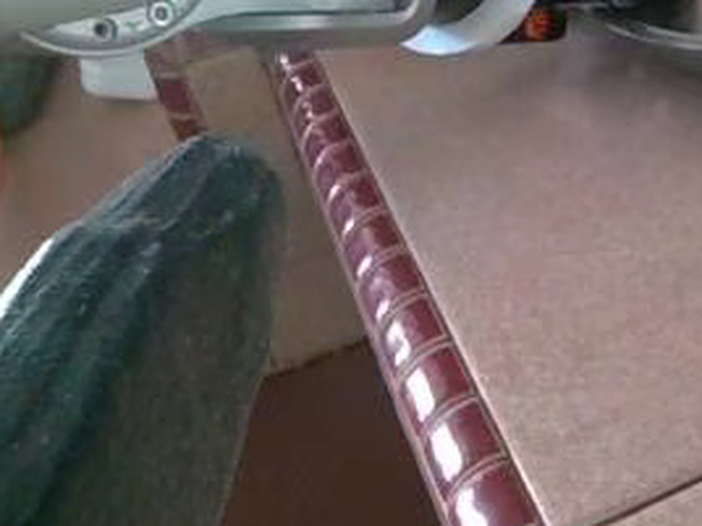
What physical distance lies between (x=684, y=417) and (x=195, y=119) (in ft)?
0.911

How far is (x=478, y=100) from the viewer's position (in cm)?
34.8

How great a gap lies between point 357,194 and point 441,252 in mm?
41

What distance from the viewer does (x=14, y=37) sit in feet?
0.709

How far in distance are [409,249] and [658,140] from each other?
8.0 centimetres

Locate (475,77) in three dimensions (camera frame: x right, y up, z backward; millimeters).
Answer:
(42, 64, -358)

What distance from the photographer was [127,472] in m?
0.071

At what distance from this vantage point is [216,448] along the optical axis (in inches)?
3.40

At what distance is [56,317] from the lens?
0.240 feet

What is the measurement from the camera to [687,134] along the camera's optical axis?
11.83 inches

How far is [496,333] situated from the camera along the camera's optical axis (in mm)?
266

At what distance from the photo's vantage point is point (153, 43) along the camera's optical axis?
229 millimetres

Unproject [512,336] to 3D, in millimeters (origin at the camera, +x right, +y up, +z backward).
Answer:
(40, -18, -263)

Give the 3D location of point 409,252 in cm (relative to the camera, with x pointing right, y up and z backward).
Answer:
(1.7, 0.3, -30.0)

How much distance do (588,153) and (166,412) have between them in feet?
0.820

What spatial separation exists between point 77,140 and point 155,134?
43 millimetres

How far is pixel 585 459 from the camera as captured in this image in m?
0.230
